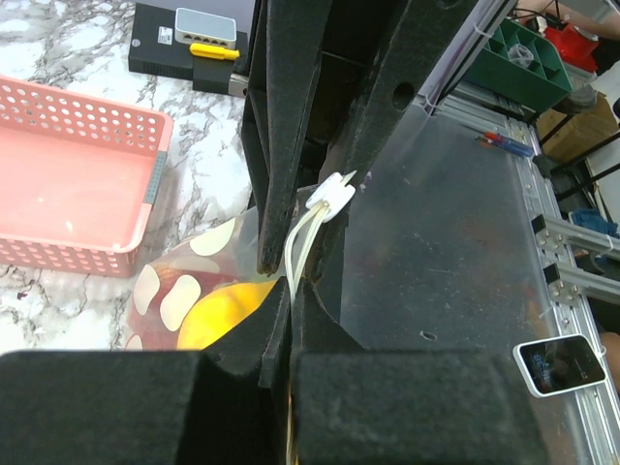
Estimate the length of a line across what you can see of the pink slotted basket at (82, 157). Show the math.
Real size ≈ 21.4 cm
Edge pixels: (51, 269), (87, 96)
Size in the image = √((87 - 51)² + (269 - 96)²) = 177 px
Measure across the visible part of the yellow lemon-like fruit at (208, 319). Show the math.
Real size ≈ 4.8 cm
Edge pixels: (177, 344), (255, 283)
Size in the image = √((255 - 177)² + (344 - 283)²) = 99 px
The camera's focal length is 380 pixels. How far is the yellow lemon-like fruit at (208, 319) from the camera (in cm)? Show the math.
Distance = focal length × real size / size in the image = 380 × 4.8 / 99 = 18.4 cm
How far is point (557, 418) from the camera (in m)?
0.540
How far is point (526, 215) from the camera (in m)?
0.754
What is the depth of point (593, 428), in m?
0.547
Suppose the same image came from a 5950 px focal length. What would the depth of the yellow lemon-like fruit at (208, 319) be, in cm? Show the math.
Distance = focal length × real size / size in the image = 5950 × 4.8 / 99 = 288.5 cm
